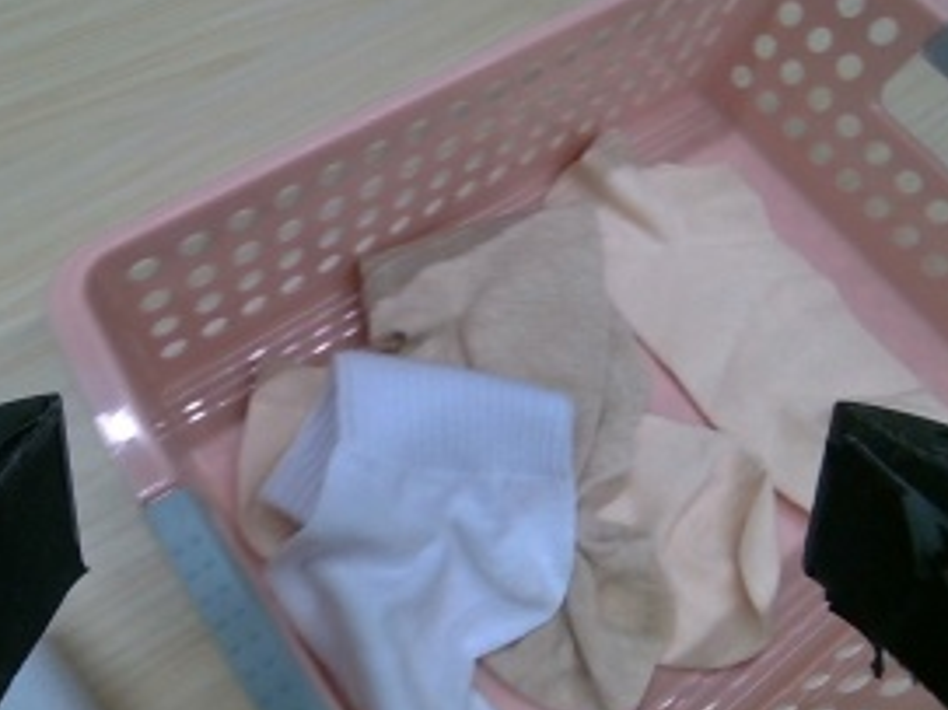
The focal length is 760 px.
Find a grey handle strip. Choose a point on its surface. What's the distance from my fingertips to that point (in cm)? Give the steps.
Where the fingertips would meet: pixel (435, 435), depth ≈ 11.4 cm
Grey handle strip: pixel (243, 638), depth ≈ 15.8 cm
Forward = object depth − fingertip depth = 15.8 − 11.4 = 4.4 cm
Right of the fingertips ≈ -3.6 cm
Down from the fingertips ≈ 4.5 cm
Straight-line distance = √(forward² + right² + down²) = √(4.4² + (-3.6)² + 4.5²) = 7.3 cm
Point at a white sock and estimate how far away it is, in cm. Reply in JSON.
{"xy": [425, 543], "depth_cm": 21.3}
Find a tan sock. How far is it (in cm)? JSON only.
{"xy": [540, 341], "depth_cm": 25.2}
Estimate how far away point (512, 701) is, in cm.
23.3
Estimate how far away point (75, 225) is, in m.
0.285
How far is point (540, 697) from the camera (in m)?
0.231
